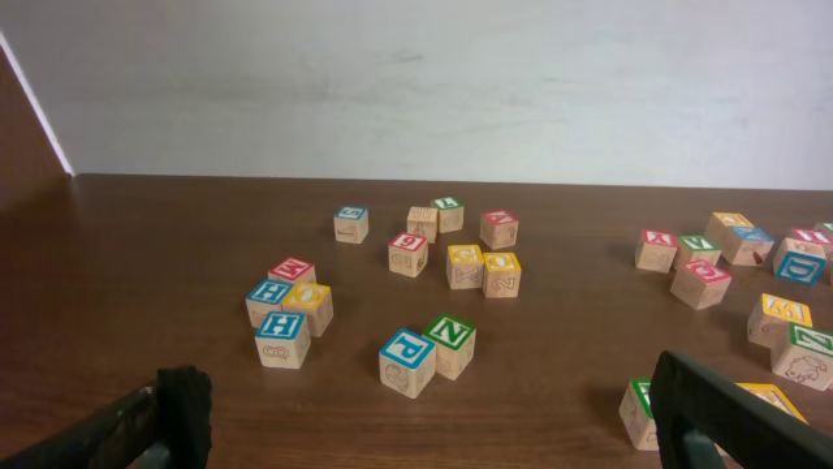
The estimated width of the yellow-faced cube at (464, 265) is 3.3 centimetres.
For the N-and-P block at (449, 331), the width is 4.1 centimetres.
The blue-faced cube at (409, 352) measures 4.0 centimetres across.
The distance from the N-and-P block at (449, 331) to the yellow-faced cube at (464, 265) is 9.3 centimetres.
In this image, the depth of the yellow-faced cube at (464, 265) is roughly 38.8 centimetres.
